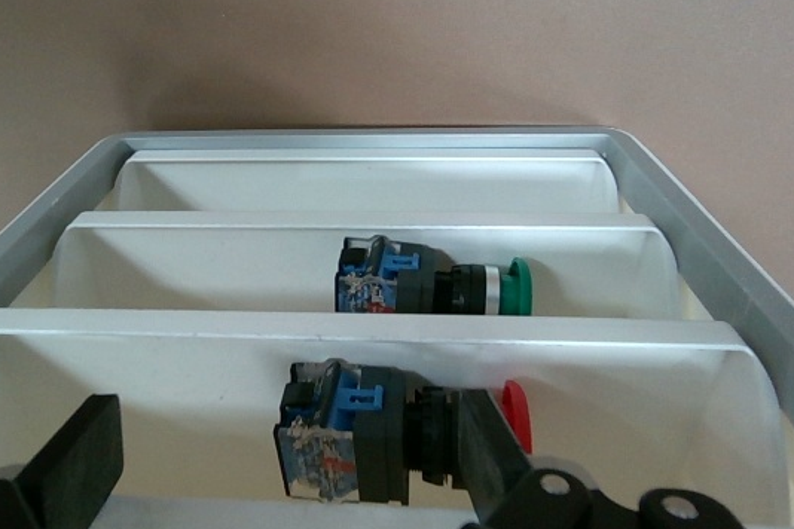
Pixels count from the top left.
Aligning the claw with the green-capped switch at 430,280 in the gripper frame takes 50 millimetres right and 21 millimetres up.
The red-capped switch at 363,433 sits 25 millimetres from the gripper's fingertips.
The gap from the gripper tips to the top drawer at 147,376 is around 65 millimetres.
